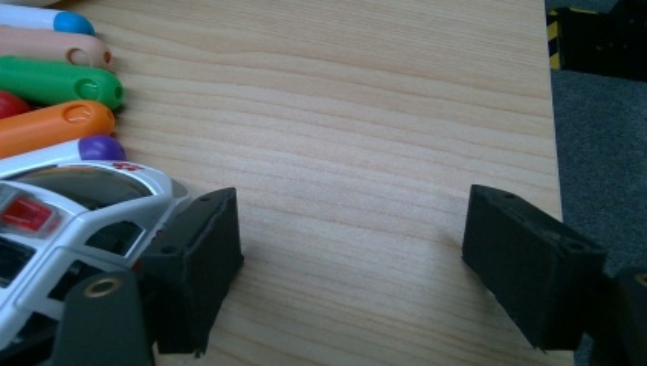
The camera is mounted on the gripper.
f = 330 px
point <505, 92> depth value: 14.0 centimeters
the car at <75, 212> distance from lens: 7.3 centimeters
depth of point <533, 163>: 12.2 centimeters
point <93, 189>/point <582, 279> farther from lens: Point <93, 189>
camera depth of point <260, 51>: 15.4 centimeters
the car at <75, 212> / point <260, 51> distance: 10.9 centimeters
